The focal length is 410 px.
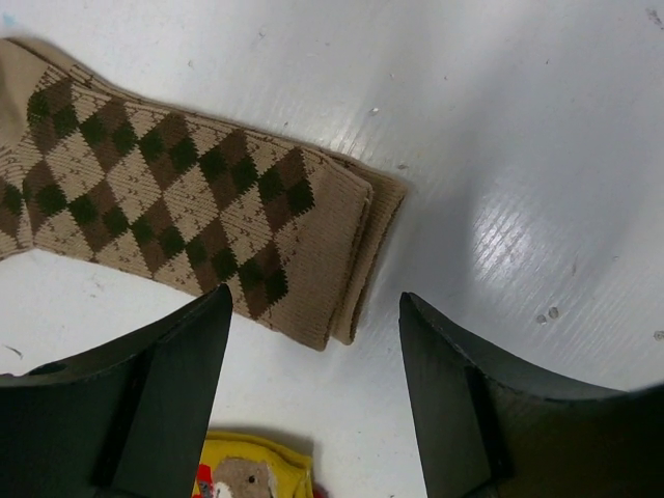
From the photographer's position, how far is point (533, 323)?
164 mm

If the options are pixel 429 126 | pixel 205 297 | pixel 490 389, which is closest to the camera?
pixel 490 389

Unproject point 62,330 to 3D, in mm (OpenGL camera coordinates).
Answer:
(-147, -43, -221)

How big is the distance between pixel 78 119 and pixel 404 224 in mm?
148

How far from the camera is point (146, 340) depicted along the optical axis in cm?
9.3

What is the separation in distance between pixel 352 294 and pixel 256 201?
0.054 meters

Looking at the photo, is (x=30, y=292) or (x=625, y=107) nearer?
(x=625, y=107)

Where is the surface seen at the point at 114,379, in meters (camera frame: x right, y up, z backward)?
(-0.038, -0.022, -0.070)

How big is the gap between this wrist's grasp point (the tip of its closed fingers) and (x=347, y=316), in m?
0.023

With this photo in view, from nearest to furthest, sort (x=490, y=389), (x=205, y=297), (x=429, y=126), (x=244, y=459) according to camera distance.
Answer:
(x=490, y=389) → (x=205, y=297) → (x=429, y=126) → (x=244, y=459)

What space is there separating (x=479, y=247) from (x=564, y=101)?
0.060 metres

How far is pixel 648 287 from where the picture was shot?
0.496ft

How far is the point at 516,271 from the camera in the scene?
161mm

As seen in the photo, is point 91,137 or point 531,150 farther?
point 91,137

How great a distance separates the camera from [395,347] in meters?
0.180

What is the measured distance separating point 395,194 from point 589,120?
7.3cm

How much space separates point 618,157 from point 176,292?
0.636 ft

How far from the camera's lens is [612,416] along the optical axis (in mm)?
43

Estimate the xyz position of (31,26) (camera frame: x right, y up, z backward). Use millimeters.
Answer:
(-134, 101, -180)

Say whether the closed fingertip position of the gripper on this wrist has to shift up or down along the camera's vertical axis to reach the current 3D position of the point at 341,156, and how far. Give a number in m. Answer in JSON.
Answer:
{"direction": "up", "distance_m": 0.056}

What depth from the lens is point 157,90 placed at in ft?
0.576

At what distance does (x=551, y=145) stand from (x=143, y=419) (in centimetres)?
15.4

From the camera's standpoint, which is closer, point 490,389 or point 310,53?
point 490,389

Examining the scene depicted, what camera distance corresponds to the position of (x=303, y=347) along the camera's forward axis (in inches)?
7.51

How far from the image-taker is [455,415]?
85mm

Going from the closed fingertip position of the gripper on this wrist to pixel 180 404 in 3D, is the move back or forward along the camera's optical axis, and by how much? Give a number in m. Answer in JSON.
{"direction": "back", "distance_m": 0.049}

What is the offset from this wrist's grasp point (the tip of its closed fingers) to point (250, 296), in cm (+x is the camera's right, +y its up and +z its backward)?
(-2.9, -0.2, -2.8)
